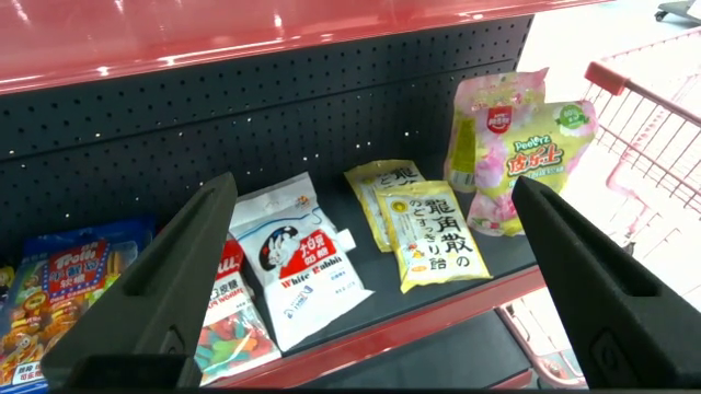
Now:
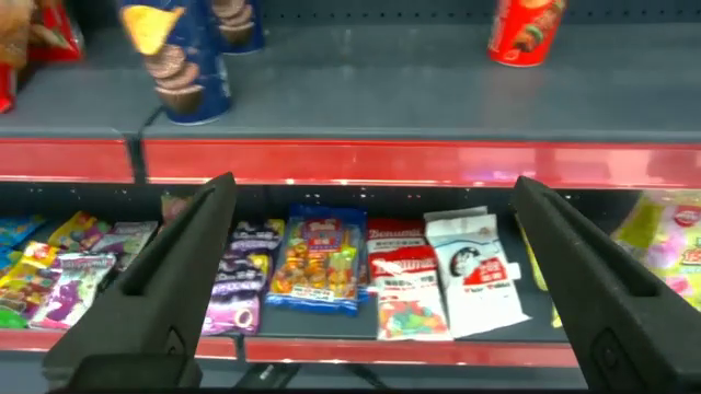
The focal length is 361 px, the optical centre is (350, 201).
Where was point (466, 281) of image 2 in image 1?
[283, 273]
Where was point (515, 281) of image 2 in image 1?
[348, 253]
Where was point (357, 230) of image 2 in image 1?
[135, 247]
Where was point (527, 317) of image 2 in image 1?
[370, 292]
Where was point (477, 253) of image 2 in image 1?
[294, 231]
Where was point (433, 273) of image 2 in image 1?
[236, 275]
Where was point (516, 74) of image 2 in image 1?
out of view
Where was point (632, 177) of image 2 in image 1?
[333, 17]
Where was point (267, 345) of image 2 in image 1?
out of view
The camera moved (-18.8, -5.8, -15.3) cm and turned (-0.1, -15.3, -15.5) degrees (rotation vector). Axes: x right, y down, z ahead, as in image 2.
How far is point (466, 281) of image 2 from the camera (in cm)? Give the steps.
In image 1: (283, 273)
Lens distortion: small
Corrected for the turn = (283, 273) rotated by (0.1, 15.3, 15.5) degrees = (363, 264)
Shift in x = 363 − 466 = -103 px
Pixels from centre = 363 − 350 = 13 px
Depth = (focal length × move right − pixels from centre × move ahead) ÷ shift = (361 × (-18.8) − 13 × (-15.3)) ÷ (-103) = (-6786.8 − (-198.9)) ÷ (-103) = -6587.9 ÷ (-103) = 64.0 cm
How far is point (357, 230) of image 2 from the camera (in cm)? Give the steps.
In image 1: (135, 247)
Lens distortion: small
Corrected for the turn = (135, 247) rotated by (0.1, 15.3, 15.5) degrees = (245, 201)
Shift in x = 245 − 357 = -112 px
Pixels from centre = 245 − 350 = -105 px
Depth = (focal length × move right − pixels from centre × move ahead) ÷ shift = (361 × (-18.8) − (-105) × (-15.3)) ÷ (-112) = (-6786.8 − 1606.5) ÷ (-112) = -8393.3 ÷ (-112) = 74.9 cm
